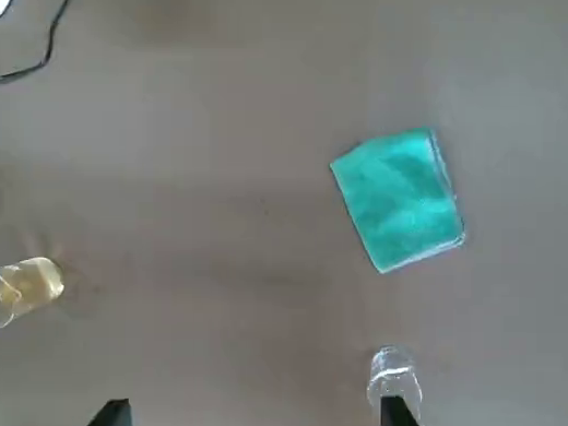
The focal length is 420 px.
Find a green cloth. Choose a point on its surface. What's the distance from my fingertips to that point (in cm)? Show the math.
Where the fingertips would meet: at (260, 400), depth ≈ 15.6 cm
Green cloth: at (392, 179), depth ≈ 47.3 cm
Forward = object depth - fingertip depth = 47.3 - 15.6 = 31.7 cm
Right of the fingertips ≈ 13.1 cm
Down from the fingertips ≈ -13.5 cm
Straight-line distance = √(forward² + right² + down²) = √(31.7² + 13.1² + (-13.5)²) = 36.9 cm
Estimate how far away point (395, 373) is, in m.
0.528
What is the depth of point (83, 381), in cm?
65.5
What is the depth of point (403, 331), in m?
0.526
